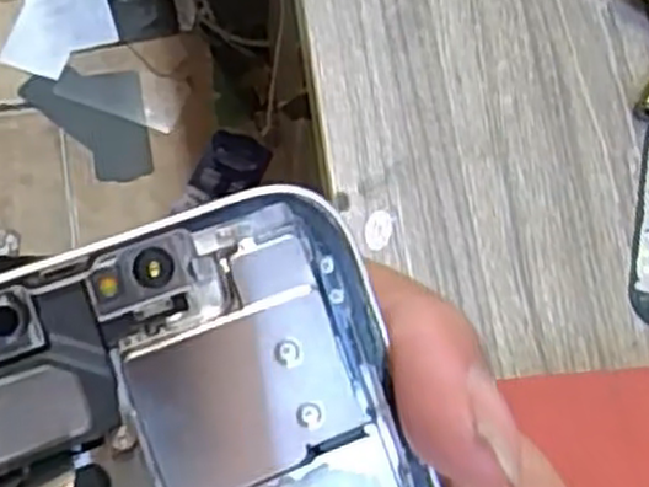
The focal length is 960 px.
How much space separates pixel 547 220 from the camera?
0.282 metres

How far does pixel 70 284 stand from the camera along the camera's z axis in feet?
0.403

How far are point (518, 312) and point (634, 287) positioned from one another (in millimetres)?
36

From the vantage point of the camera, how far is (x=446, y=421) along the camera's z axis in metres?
0.118

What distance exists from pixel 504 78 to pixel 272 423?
0.195m

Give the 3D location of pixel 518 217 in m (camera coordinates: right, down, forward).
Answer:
(0.057, -0.008, 0.281)

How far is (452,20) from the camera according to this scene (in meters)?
0.301

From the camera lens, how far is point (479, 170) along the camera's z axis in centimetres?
28.6

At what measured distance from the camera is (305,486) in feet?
0.438

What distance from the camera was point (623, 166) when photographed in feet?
0.951

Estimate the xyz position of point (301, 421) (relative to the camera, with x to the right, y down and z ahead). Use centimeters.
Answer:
(-0.3, 2.4, 12.9)

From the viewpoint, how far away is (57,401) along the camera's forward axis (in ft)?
0.401

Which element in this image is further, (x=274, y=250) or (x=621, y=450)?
(x=621, y=450)

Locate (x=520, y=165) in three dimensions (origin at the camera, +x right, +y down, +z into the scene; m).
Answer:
(0.059, -0.023, 0.287)

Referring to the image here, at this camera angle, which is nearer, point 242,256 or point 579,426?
point 242,256

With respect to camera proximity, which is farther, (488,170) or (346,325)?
(488,170)

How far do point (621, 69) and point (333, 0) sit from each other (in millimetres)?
94

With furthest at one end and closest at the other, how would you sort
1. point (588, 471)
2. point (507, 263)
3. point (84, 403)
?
point (507, 263) → point (588, 471) → point (84, 403)

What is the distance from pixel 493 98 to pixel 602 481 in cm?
12.5

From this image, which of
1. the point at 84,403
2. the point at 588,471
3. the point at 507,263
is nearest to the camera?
the point at 84,403

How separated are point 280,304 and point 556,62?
201 millimetres

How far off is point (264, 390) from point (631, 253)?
0.181 m

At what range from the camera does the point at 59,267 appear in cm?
12.2
